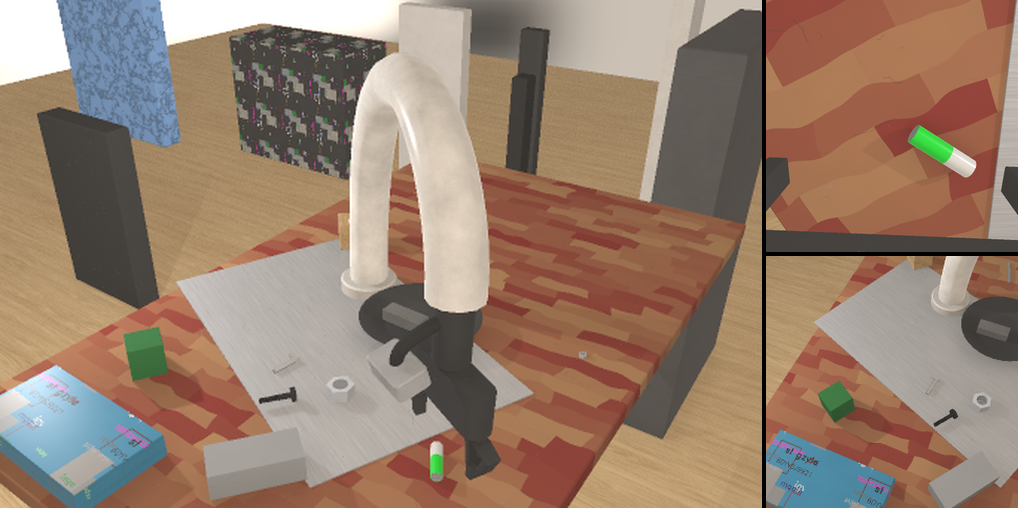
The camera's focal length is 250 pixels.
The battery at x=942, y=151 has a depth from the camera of 17.3 centimeters.
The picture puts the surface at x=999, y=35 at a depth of 16.5 centimeters.
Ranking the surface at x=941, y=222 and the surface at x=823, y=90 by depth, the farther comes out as the surface at x=941, y=222.
